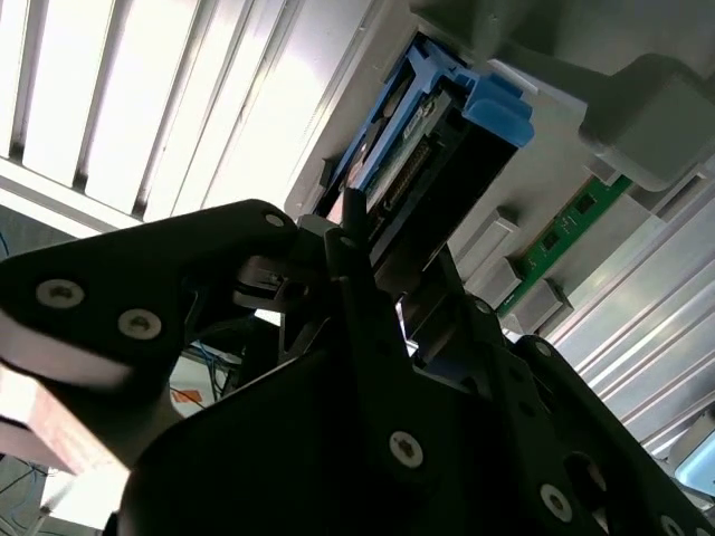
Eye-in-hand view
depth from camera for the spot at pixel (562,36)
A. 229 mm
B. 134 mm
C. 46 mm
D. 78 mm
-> A
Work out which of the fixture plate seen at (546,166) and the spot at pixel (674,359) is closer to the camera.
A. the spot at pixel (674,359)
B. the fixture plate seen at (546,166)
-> B
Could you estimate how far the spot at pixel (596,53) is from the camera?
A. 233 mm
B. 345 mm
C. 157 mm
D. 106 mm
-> A
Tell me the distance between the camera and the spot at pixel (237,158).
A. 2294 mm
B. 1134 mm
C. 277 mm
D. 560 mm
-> C
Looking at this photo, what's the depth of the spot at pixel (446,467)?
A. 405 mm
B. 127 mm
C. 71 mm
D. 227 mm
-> C
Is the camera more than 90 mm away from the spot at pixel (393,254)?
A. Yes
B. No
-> A
